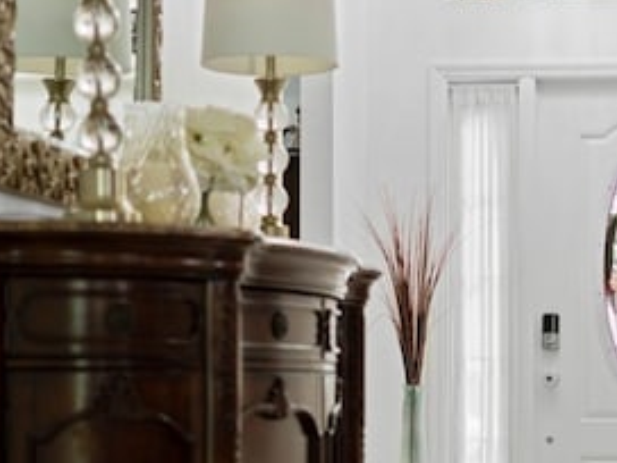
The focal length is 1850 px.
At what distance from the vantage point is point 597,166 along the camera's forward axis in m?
7.53

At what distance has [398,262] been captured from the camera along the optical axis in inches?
285

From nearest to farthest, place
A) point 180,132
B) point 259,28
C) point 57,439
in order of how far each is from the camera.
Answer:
point 57,439 → point 180,132 → point 259,28

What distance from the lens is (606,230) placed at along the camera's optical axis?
7.52 metres

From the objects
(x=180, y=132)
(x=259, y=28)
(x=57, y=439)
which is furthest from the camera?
(x=259, y=28)

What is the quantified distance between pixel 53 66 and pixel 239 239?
0.66 m

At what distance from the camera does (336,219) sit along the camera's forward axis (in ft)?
23.8

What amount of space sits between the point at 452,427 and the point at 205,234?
4550 mm

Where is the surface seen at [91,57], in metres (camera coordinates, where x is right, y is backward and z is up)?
(-0.37, -3.16, 0.30)

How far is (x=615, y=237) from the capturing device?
7.52 m

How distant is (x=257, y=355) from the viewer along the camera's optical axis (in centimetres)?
357

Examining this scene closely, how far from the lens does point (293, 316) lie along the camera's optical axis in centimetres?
380

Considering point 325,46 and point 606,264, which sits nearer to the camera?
point 325,46

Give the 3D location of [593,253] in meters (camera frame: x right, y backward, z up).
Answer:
(1.17, -7.51, -0.09)

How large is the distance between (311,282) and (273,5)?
74 centimetres

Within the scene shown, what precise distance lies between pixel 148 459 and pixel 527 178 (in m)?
4.66

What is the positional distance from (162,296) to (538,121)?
4648 mm

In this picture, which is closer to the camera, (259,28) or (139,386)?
(139,386)

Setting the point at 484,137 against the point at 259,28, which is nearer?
the point at 259,28

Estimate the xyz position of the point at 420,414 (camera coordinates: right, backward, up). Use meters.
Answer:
(0.43, -7.15, -0.71)

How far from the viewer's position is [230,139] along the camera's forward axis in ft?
12.1

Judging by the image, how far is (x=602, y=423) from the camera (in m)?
7.45

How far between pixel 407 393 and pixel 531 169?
44.5 inches
